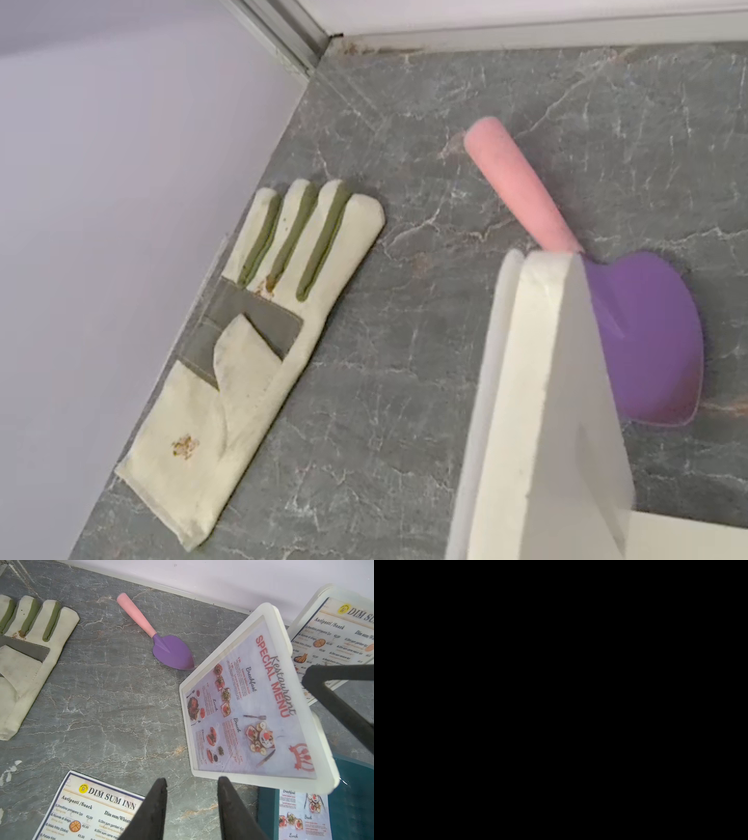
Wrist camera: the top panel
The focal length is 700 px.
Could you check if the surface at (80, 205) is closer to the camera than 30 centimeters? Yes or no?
No
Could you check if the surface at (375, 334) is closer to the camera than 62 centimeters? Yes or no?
Yes
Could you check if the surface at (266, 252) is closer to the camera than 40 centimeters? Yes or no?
No
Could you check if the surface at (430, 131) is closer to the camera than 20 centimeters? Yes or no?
No
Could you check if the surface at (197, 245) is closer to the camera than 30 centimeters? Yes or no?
No
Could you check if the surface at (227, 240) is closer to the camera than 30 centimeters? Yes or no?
No
